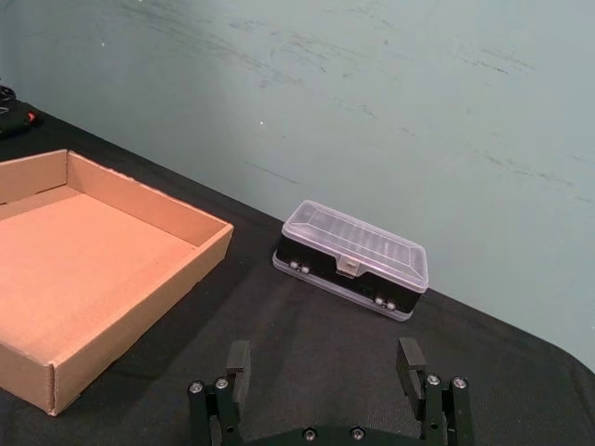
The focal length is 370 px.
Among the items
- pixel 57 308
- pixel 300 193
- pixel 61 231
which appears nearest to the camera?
pixel 57 308

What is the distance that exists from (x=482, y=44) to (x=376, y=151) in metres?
0.232

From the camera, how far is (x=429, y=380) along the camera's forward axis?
0.133 metres

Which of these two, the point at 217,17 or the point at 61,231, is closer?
the point at 61,231

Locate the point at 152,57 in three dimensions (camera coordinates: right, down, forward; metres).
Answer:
(-0.302, -0.350, 0.763)

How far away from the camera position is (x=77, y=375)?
198 mm

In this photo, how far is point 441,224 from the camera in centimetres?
67.9

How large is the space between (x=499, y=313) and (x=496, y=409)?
446 millimetres

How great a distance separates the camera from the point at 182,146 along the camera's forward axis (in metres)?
0.813

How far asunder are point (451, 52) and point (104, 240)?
22.42 inches

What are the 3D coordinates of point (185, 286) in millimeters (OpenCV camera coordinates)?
(-91, 52, 299)

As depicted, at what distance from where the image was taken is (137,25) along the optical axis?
2.464 ft

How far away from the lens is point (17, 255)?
0.286 meters

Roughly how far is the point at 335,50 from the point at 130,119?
0.495m

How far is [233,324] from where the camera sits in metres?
0.298

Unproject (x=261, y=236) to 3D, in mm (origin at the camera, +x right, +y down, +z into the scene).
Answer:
(-41, 15, 435)

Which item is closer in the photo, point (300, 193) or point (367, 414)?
point (367, 414)

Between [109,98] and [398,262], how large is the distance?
77.8 cm

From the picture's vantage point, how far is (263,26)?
666mm

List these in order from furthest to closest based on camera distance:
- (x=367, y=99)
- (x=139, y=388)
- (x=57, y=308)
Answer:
(x=367, y=99), (x=57, y=308), (x=139, y=388)

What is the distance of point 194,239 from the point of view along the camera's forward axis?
373 millimetres

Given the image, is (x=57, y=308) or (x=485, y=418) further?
(x=485, y=418)

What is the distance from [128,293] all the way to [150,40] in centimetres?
65.8
